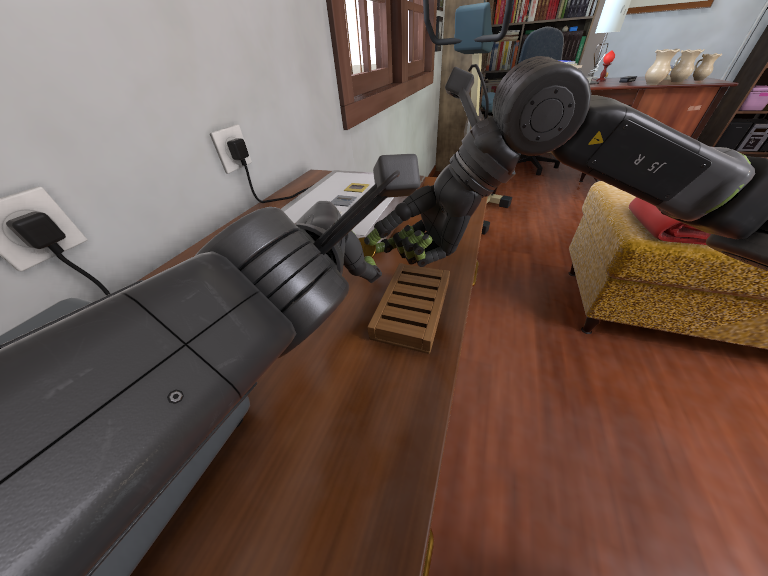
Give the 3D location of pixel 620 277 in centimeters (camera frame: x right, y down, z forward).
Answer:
(85.5, -3.8, 100.7)

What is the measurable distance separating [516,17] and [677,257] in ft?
10.436

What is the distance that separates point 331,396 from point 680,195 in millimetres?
406

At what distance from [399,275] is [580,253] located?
1.346 meters

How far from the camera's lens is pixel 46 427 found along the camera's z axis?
6.8 centimetres

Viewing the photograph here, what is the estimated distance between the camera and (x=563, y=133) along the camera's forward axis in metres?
0.243

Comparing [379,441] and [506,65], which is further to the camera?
[506,65]

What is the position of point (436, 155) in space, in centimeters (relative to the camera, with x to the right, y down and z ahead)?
(55.1, -139.2, 292.7)

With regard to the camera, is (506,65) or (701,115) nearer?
(701,115)

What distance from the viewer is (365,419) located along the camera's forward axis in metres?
0.285

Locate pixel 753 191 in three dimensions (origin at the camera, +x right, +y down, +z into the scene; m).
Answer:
(0.342, -0.089, 0.258)

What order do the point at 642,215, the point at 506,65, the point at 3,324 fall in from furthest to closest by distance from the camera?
1. the point at 506,65
2. the point at 642,215
3. the point at 3,324

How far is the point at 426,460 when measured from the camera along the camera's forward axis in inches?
9.99

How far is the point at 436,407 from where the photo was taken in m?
0.290

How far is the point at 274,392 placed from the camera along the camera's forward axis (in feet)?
1.029

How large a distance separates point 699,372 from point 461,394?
3.127 ft

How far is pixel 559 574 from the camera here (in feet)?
2.344

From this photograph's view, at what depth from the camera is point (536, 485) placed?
85.9 cm

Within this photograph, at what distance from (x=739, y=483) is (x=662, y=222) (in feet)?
2.677

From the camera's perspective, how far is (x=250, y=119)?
67.7 cm

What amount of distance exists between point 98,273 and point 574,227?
7.933 feet

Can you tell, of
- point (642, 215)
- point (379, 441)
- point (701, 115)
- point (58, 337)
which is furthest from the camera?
point (701, 115)
